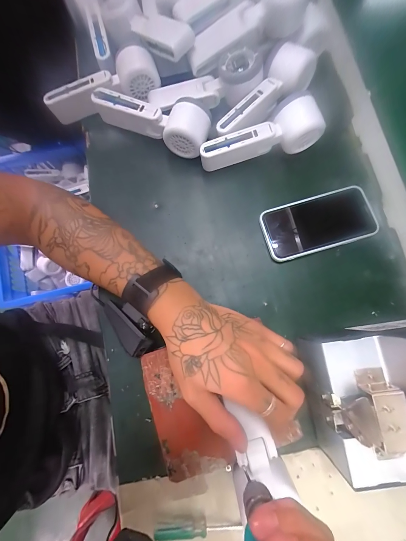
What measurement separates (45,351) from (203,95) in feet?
1.494

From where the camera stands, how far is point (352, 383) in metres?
0.225

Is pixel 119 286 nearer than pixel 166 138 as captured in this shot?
Yes

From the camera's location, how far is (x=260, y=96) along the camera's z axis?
0.325 m

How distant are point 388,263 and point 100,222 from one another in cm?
36.6

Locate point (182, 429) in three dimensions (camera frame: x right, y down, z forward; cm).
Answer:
(-2.1, 16.8, 25.8)

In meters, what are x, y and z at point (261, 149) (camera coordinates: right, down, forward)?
(0.082, -0.170, 0.345)

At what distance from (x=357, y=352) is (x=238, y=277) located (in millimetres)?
155

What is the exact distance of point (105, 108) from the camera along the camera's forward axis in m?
0.347

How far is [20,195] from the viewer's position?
0.271 m

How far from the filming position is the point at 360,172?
1.148 ft

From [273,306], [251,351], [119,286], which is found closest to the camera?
[251,351]

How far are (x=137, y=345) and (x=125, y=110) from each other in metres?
0.307

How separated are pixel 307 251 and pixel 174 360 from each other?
22.2cm

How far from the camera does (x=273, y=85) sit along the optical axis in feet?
1.072

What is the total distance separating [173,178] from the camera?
0.359m

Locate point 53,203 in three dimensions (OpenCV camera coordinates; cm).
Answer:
(-17.2, -7.7, 28.3)

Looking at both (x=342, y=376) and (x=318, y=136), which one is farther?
(x=318, y=136)

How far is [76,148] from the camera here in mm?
714

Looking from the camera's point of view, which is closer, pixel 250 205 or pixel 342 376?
pixel 342 376

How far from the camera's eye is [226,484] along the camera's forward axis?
10.93 inches

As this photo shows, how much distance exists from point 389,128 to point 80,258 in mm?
512

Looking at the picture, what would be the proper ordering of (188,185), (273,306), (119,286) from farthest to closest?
(188,185)
(273,306)
(119,286)
